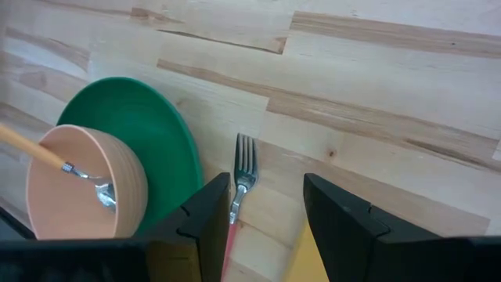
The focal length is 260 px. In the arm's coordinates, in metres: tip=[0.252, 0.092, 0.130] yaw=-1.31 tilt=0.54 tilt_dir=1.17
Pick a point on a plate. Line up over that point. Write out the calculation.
Plate: pixel (119, 106)
Going straight down, the gripper lands at: (326, 155)
Error right in the image ≈ -0.254 m
Error up in the image ≈ 0.054 m
Image right, in the arm's axes = (cos(yaw), sin(yaw)) = (cos(-1.31), sin(-1.31)) = (0.258, -0.966)
Image up, in the arm's axes = (-sin(yaw), cos(yaw)) = (0.966, 0.258)
Move = error right × image right + error up × image up = -0.254 × (0.258, -0.966) + 0.054 × (0.966, 0.258) = (-0.013, 0.259) m
Goal = tip + move = (0.252, 0.092) + (-0.013, 0.259) = (0.239, 0.351) m
Length of the move = √((-0.013)² + 0.259²) = 0.259 m
Lined up already (within 0.02 m)? 0.259 ≥ 0.02, so no
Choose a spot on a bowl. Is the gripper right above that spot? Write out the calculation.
Bowl: pixel (68, 214)
Going straight down, the gripper lands at: (326, 155)
Error right in the image ≈ -0.311 m
Error up in the image ≈ -0.084 m
Image right, in the arm's axes = (cos(yaw), sin(yaw)) = (cos(-1.31), sin(-1.31)) = (0.258, -0.966)
Image up, in the arm's axes = (-sin(yaw), cos(yaw)) = (0.966, 0.258)
Move = error right × image right + error up × image up = -0.311 × (0.258, -0.966) + (-0.084) × (0.966, 0.258) = (-0.161, 0.279) m
Goal = tip + move = (0.252, 0.092) + (-0.161, 0.279) = (0.091, 0.371) m
Length of the move = √((-0.161)² + 0.279²) = 0.322 m
Lined up (within 0.02 m)? 0.322 ≥ 0.02, so no
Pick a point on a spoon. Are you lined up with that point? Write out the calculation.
Spoon: pixel (105, 196)
Going straight down, the gripper lands at: (326, 155)
Error right in the image ≈ -0.263 m
Error up in the image ≈ -0.058 m
Image right, in the arm's axes = (cos(yaw), sin(yaw)) = (cos(-1.31), sin(-1.31)) = (0.258, -0.966)
Image up, in the arm's axes = (-sin(yaw), cos(yaw)) = (0.966, 0.258)
Move = error right × image right + error up × image up = -0.263 × (0.258, -0.966) + (-0.058) × (0.966, 0.258) = (-0.124, 0.239) m
Goal = tip + move = (0.252, 0.092) + (-0.124, 0.239) = (0.128, 0.331) m
Length of the move = √((-0.124)² + 0.239²) = 0.269 m
Lined up (within 0.02 m)? 0.269 ≥ 0.02, so no
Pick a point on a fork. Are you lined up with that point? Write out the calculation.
Fork: pixel (246, 156)
Going straight down, the gripper lands at: (326, 155)
Error right in the image ≈ -0.082 m
Error up in the image ≈ -0.003 m
Image right, in the arm's axes = (cos(yaw), sin(yaw)) = (cos(-1.31), sin(-1.31)) = (0.258, -0.966)
Image up, in the arm's axes = (-sin(yaw), cos(yaw)) = (0.966, 0.258)
Move = error right × image right + error up × image up = -0.082 × (0.258, -0.966) + (-0.003) × (0.966, 0.258) = (-0.024, 0.078) m
Goal = tip + move = (0.252, 0.092) + (-0.024, 0.078) = (0.228, 0.170) m
Length of the move = √((-0.024)² + 0.078²) = 0.082 m
Lined up (within 0.02 m)? 0.082 ≥ 0.02, so no
